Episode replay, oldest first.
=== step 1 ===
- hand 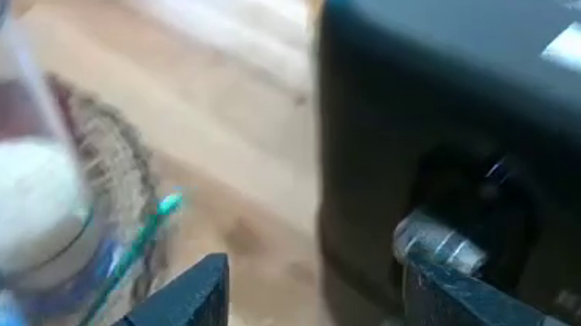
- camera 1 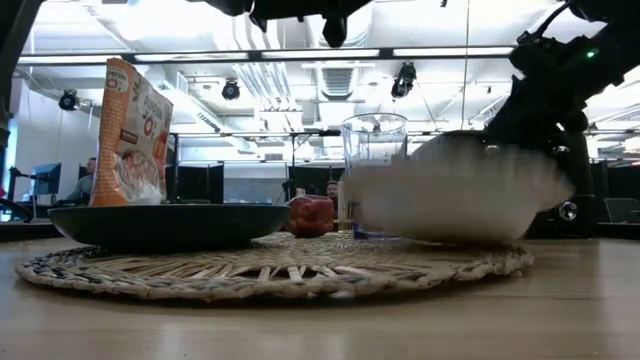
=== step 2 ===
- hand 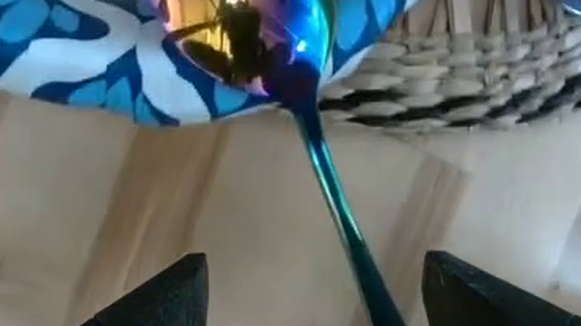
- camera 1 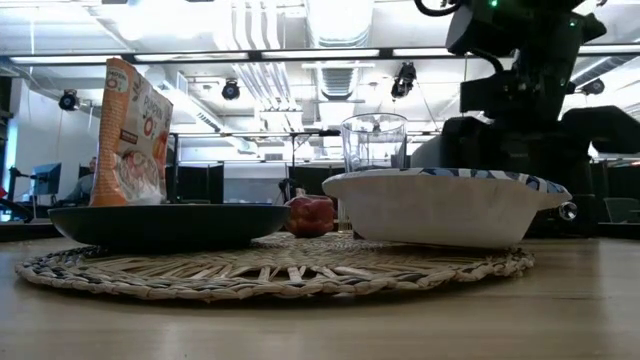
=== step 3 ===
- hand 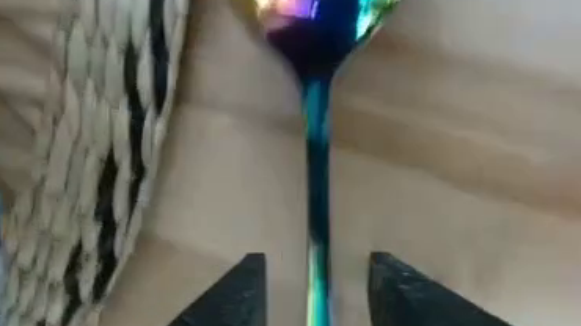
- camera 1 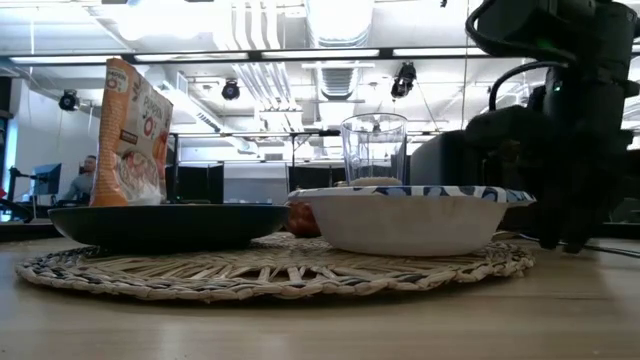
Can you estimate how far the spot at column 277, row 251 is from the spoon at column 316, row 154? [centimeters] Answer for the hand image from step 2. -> Approximately 3.0 centimeters.
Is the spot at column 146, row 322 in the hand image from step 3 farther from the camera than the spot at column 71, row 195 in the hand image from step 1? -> No.
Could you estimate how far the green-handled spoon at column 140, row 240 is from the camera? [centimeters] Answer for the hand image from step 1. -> Approximately 28.0 centimeters.
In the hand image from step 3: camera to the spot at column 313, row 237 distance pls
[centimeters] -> Approximately 10.9 centimeters.
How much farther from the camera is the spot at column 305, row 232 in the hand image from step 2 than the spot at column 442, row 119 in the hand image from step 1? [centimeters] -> 3.3 centimeters.
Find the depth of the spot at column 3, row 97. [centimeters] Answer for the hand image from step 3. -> Approximately 9.4 centimeters.
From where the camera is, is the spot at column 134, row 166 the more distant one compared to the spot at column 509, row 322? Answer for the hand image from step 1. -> Yes.
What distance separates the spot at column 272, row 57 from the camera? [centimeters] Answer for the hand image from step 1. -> Approximately 38.6 centimeters.
